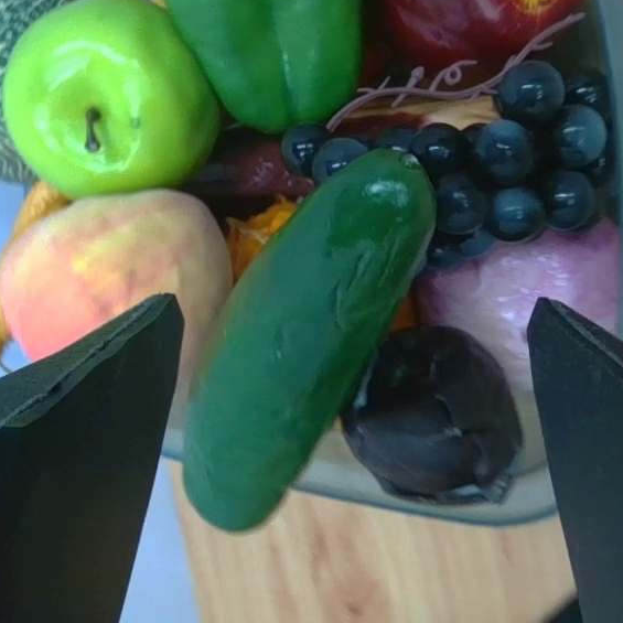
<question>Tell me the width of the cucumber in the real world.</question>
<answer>Approx. 0.043 metres</answer>
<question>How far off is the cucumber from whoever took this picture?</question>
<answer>Approx. 0.175 metres</answer>
